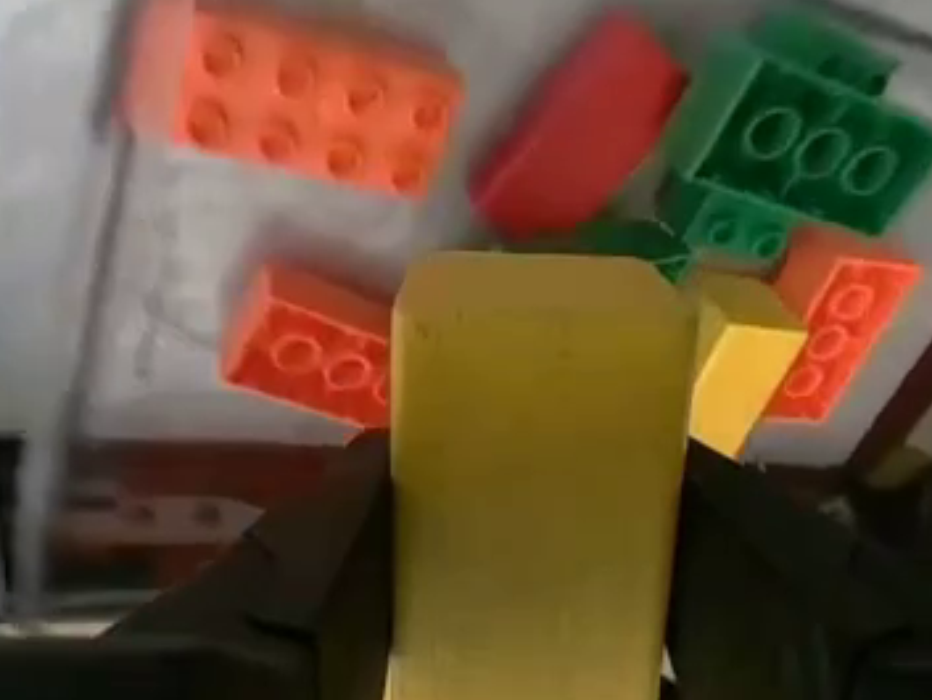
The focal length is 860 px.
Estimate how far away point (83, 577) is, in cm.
28.4
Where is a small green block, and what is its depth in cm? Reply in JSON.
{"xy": [856, 56], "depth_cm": 22.7}
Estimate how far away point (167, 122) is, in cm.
21.7
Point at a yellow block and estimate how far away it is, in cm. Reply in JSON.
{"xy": [751, 331], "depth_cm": 25.1}
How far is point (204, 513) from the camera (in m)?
0.275
